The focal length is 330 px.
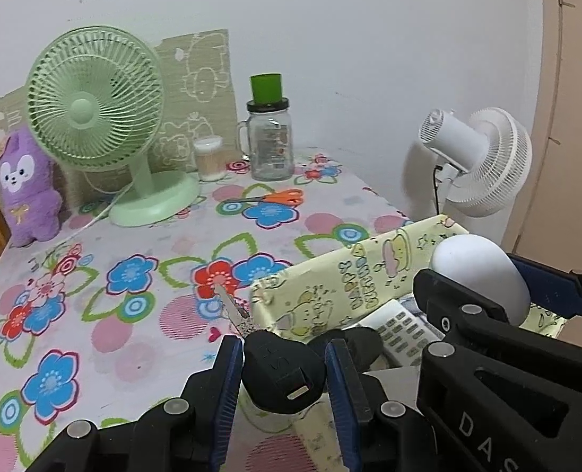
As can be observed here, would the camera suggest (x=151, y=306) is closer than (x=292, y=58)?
Yes

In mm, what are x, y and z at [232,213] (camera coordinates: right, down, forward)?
(-90, -35, 494)

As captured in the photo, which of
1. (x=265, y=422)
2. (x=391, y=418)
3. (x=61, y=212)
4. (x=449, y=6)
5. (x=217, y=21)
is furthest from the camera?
(x=449, y=6)

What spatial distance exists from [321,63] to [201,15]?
0.269 metres

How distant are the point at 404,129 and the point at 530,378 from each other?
0.832 metres

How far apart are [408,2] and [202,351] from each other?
825 mm

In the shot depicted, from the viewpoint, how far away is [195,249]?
0.423 m

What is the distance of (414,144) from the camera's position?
82.5 cm

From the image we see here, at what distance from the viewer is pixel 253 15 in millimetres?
526

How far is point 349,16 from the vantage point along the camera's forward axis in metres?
0.583

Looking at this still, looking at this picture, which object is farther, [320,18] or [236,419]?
[320,18]

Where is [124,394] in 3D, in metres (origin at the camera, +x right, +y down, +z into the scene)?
(-0.153, 0.145, 0.247)

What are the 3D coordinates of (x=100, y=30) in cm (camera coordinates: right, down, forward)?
(-23.1, -26.2, 29.4)

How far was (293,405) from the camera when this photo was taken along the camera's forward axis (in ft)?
0.349

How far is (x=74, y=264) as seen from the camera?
1.367 ft

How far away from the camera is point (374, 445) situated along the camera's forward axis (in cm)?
6.5

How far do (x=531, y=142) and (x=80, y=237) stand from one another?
4.488 ft

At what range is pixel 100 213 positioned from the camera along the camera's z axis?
538 mm

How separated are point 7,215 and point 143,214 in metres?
0.291

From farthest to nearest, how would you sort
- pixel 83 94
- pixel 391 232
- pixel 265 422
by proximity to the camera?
pixel 83 94 → pixel 391 232 → pixel 265 422

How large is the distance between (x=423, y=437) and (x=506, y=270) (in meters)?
0.102

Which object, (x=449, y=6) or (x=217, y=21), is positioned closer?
(x=217, y=21)

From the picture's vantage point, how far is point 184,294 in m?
0.354
